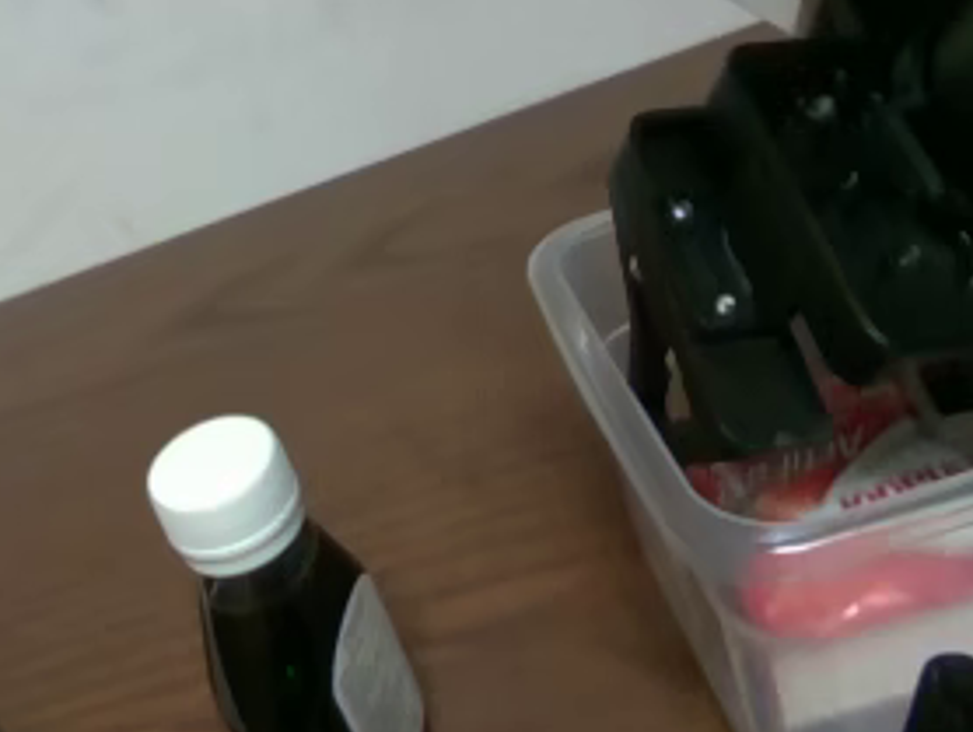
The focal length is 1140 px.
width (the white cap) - 2.9 centimeters
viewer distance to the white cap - 23.7 centimeters
